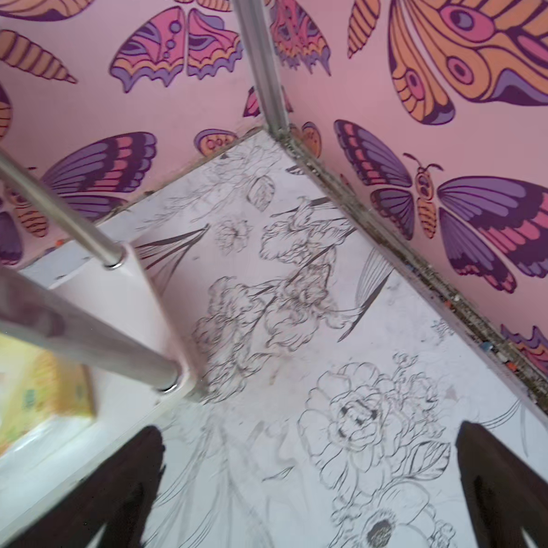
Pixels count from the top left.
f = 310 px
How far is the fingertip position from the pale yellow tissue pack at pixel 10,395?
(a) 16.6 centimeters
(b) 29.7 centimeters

b

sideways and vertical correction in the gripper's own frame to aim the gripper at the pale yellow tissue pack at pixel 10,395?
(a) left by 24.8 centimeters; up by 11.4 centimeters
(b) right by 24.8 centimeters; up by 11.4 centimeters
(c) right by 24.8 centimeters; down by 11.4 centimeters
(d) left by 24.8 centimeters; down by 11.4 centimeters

d

